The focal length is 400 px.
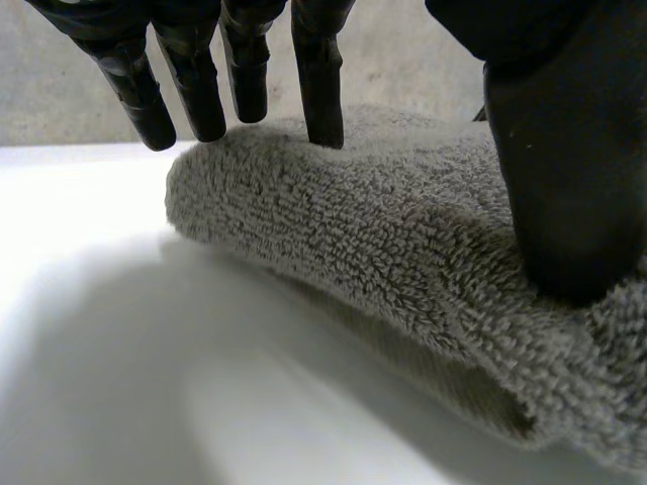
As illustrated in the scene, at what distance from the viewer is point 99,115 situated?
526 mm

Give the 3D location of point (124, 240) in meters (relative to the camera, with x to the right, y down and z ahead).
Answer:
(-0.124, -0.003, 0.244)

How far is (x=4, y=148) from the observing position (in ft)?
1.56

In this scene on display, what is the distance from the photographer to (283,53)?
63.0 centimetres

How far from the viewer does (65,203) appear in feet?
0.98

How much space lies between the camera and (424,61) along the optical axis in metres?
0.79

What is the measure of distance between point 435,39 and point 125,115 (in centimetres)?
59.9

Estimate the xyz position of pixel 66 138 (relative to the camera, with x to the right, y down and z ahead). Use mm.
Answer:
(-338, -140, 514)

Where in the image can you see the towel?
(384, 254)

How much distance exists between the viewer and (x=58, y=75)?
1.599 ft

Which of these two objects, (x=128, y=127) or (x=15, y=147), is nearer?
(x=15, y=147)

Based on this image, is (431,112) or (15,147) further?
(431,112)

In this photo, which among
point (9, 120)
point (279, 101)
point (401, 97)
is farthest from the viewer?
point (401, 97)

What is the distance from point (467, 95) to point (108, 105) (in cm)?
72.9

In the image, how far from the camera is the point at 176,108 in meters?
0.57

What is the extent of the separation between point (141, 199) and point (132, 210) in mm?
26

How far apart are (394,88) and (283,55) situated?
249 millimetres

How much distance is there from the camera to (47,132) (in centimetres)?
50.2
